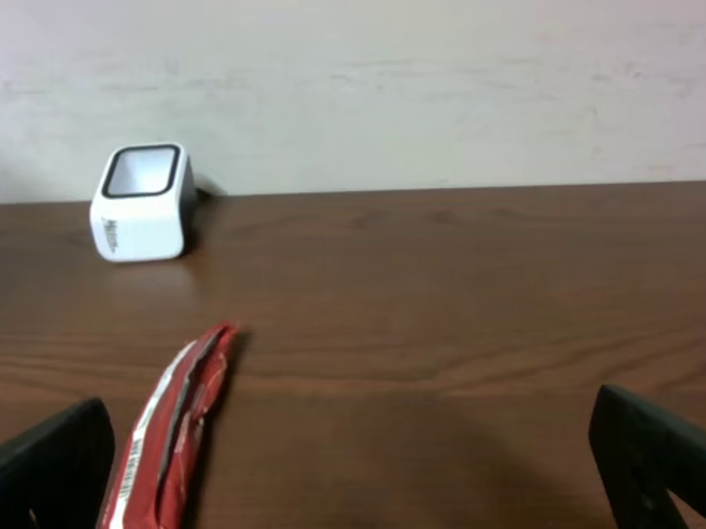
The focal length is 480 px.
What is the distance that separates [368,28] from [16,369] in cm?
45.8

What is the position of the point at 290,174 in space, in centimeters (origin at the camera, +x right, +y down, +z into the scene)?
(-7.9, -11.3, 59.7)

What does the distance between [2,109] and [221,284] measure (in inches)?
14.94

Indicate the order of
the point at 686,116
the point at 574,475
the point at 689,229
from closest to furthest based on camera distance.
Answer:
the point at 574,475, the point at 689,229, the point at 686,116

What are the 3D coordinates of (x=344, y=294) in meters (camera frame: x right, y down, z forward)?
(-0.007, 0.026, 0.417)

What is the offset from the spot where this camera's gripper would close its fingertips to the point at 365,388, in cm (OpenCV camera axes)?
(1.1, 4.9, 22.6)

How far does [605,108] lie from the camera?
0.553 metres

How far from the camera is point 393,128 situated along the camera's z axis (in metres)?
0.567

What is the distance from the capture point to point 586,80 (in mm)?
538

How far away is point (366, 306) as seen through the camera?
40.1cm

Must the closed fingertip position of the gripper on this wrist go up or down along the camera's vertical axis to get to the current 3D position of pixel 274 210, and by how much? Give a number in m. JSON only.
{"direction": "up", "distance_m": 0.099}

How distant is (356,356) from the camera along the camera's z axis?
0.349 m

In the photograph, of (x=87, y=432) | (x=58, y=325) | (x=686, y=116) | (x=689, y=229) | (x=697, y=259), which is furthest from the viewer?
(x=686, y=116)

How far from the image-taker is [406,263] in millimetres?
457

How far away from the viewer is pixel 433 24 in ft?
1.669

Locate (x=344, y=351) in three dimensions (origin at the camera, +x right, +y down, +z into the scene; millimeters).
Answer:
(-6, 64, 353)

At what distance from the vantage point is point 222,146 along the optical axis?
0.578 meters

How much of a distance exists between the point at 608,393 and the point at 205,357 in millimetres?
277

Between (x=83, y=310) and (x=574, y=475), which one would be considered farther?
(x=83, y=310)

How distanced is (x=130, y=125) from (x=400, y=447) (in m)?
0.495

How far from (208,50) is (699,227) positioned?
556 mm

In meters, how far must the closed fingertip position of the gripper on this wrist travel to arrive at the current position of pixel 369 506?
0.180

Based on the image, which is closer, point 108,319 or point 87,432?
point 87,432

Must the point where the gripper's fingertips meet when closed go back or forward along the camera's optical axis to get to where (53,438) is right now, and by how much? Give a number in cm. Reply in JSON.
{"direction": "back", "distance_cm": 1.9}

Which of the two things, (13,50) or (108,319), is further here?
(13,50)

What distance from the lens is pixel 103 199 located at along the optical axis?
457 mm

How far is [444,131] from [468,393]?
1.158ft
